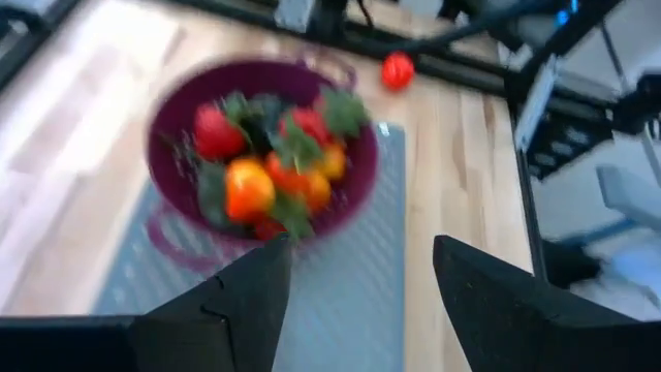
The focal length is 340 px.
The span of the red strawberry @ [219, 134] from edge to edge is 31 mm.
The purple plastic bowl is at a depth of 267 mm.
